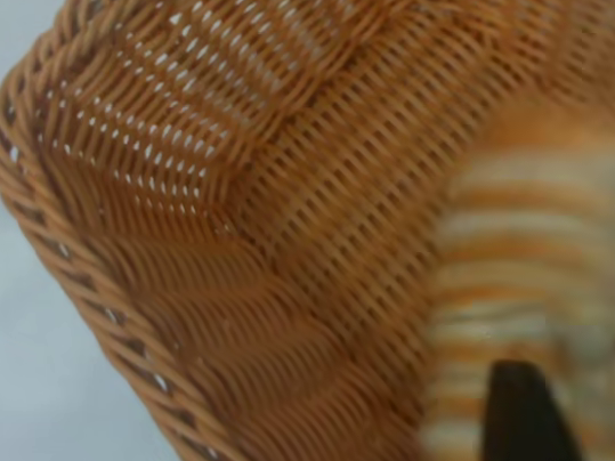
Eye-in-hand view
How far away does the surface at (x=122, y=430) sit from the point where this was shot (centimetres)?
The depth is 27.4 cm.
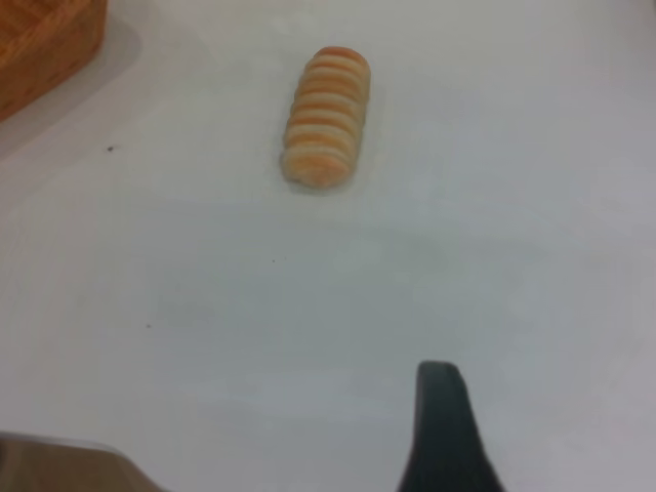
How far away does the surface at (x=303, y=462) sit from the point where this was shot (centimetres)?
The depth is 40.3 cm.
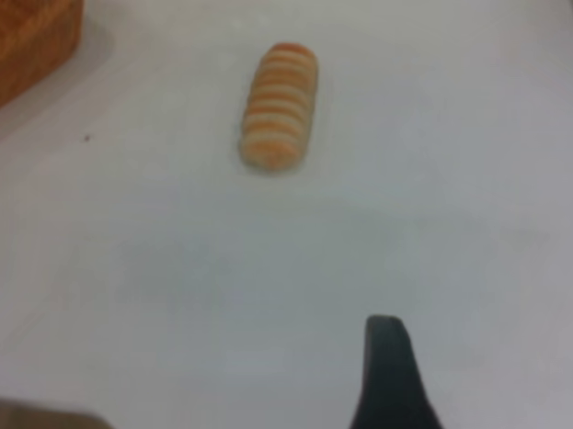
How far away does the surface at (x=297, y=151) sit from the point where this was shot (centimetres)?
The depth is 49.6 cm.
